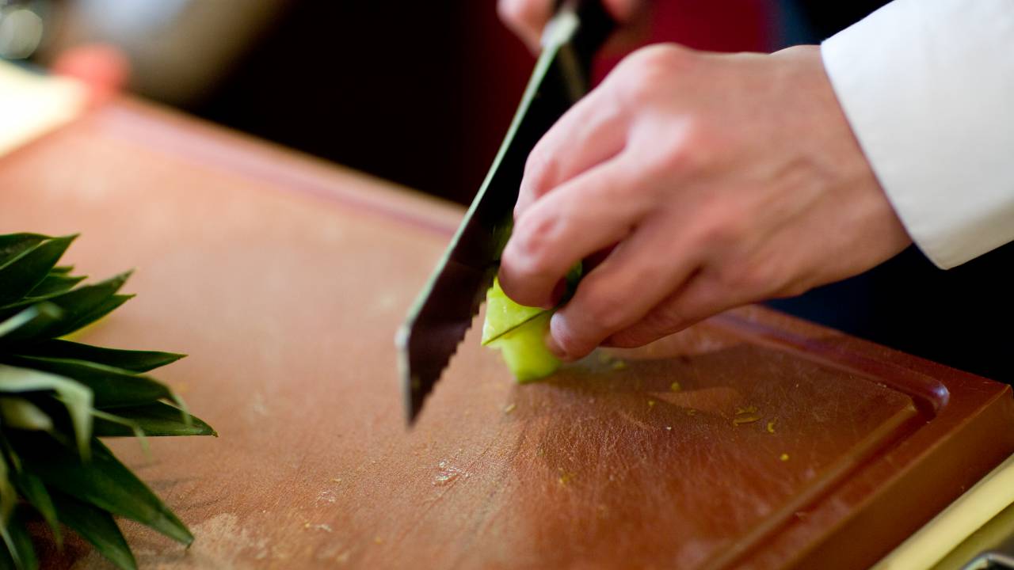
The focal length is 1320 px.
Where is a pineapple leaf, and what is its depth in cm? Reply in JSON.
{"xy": [101, 484], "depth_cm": 39.1}
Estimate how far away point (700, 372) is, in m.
0.468
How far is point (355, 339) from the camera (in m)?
0.534
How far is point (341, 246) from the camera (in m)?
0.611
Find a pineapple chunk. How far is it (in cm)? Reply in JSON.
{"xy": [518, 336], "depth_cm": 46.0}
